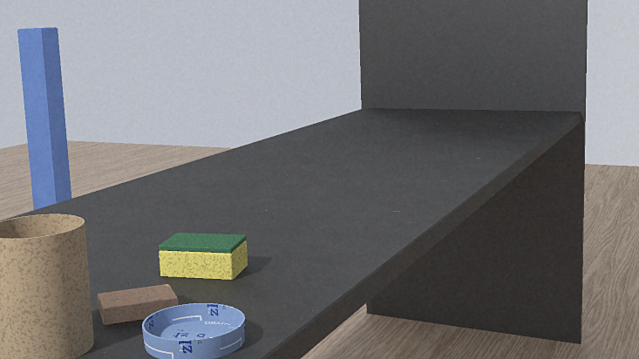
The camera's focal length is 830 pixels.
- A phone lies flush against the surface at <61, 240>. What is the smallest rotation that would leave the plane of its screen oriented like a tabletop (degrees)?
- 90 degrees
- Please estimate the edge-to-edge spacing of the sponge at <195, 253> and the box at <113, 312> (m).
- 0.069 meters
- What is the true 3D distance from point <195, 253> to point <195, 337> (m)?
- 0.184 meters
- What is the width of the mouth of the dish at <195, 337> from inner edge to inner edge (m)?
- 0.090 meters
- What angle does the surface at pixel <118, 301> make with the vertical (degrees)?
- 89 degrees
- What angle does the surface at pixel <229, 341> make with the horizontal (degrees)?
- 86 degrees
